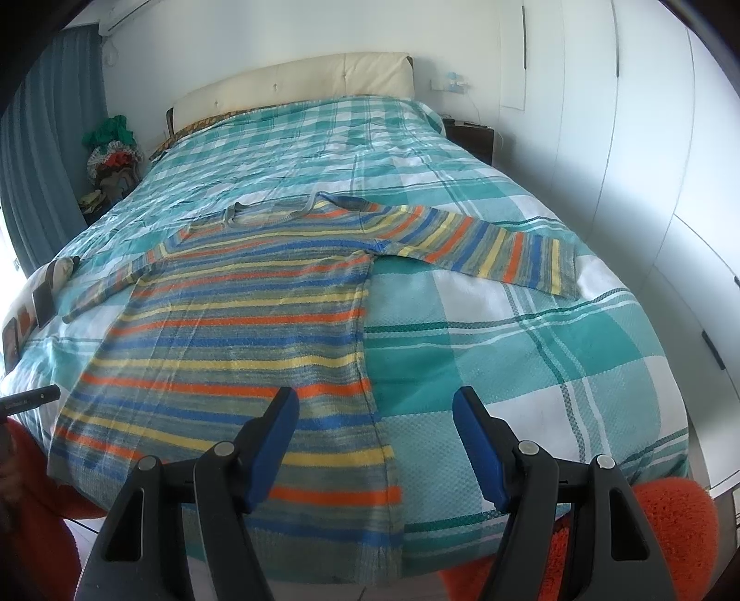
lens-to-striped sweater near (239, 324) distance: 10.3 inches
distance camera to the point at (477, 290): 10.9 inches
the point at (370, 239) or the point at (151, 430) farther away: the point at (370, 239)
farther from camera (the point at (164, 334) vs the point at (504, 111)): the point at (504, 111)
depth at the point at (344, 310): 10.5 inches
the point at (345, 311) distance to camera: 10.5 inches
